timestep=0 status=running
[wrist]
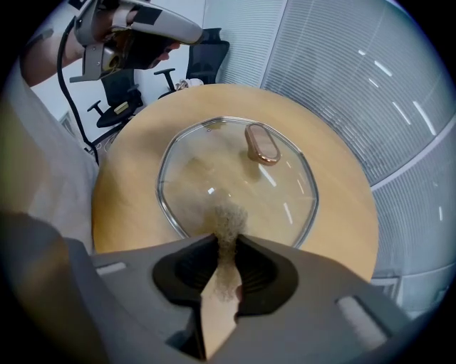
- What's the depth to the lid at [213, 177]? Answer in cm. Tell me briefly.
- Roughly 17.3 cm from the viewpoint.
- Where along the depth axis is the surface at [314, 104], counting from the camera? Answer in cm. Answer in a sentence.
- The camera is 48.5 cm from the surface at [314, 104].
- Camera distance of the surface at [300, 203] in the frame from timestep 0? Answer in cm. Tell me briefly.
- Around 17.4 cm.
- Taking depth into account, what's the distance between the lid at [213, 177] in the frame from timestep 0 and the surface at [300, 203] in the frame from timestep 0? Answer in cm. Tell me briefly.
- 16.4 cm
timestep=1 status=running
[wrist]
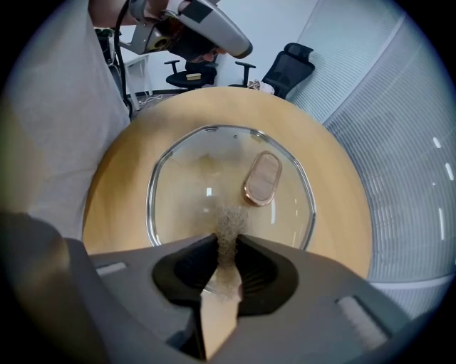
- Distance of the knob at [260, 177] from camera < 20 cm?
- yes
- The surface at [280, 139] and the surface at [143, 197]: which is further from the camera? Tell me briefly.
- The surface at [280, 139], I'd say.
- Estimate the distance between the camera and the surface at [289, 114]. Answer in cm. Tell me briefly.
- About 34.8 cm from the camera.
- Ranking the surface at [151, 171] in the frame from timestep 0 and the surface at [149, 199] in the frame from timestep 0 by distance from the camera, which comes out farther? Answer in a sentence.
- The surface at [151, 171] in the frame from timestep 0 is further.
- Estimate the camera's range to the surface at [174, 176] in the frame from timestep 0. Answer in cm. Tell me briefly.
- Looks like 16.5 cm.
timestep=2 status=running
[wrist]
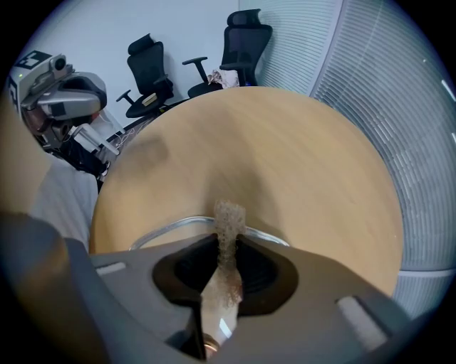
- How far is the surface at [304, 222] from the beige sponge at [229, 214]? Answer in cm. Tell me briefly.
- About 11.7 cm.
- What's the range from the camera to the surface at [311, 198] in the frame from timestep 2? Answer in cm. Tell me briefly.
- Approximately 14.8 cm.
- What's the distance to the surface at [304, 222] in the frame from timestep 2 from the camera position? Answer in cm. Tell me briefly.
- Approximately 13.5 cm.
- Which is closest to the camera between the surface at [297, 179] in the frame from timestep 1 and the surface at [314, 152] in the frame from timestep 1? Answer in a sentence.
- The surface at [297, 179] in the frame from timestep 1 is closer to the camera.
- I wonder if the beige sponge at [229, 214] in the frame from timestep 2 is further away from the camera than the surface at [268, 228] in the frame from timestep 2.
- no
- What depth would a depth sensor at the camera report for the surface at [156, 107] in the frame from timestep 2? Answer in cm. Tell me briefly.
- 83.2 cm or so.
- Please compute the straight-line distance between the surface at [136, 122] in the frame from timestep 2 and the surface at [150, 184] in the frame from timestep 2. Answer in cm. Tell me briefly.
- Around 209.4 cm, point to point.
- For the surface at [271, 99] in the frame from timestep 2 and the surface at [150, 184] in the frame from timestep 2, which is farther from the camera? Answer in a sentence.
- The surface at [271, 99] in the frame from timestep 2 is further.
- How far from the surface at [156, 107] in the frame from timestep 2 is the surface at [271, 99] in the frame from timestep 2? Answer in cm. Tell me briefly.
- 115.7 cm or so.
